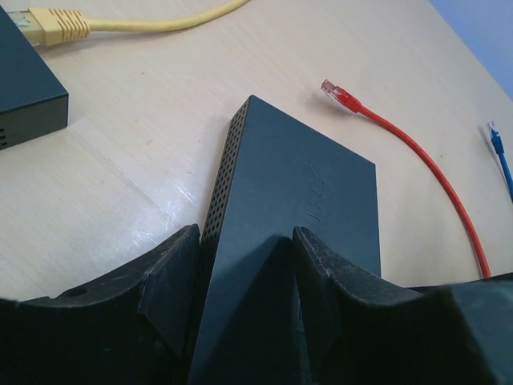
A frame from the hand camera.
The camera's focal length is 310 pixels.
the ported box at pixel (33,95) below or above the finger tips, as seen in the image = above
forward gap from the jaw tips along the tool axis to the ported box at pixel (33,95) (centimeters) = 2.1
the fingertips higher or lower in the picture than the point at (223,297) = higher
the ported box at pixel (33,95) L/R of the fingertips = left
